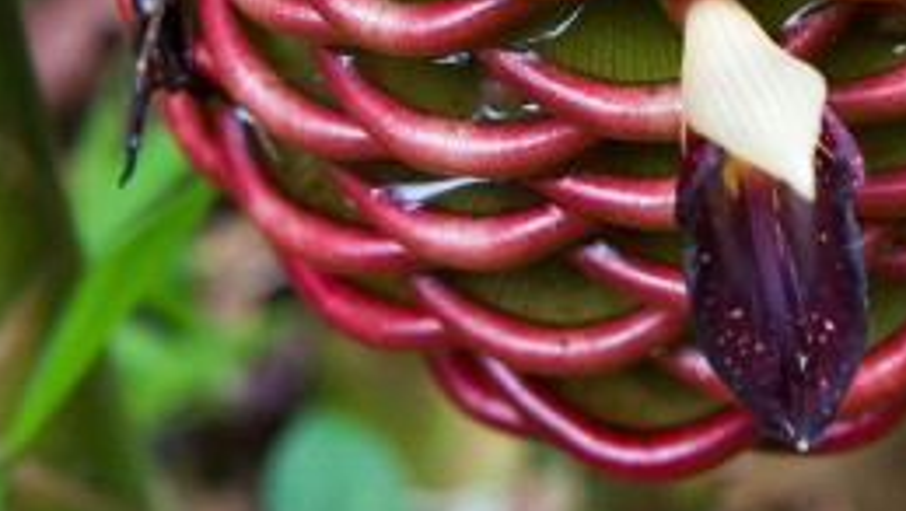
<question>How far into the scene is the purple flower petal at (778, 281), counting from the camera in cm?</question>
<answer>Around 23.7 centimetres.</answer>
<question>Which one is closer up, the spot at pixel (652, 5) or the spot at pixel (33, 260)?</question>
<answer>The spot at pixel (652, 5).</answer>
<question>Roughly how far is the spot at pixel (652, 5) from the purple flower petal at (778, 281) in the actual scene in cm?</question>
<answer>Around 2.8 centimetres.</answer>
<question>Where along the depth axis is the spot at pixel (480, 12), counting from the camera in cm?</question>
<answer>Around 24.7 centimetres.</answer>
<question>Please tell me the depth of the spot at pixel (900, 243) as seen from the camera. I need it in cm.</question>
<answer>Around 26.3 centimetres.</answer>
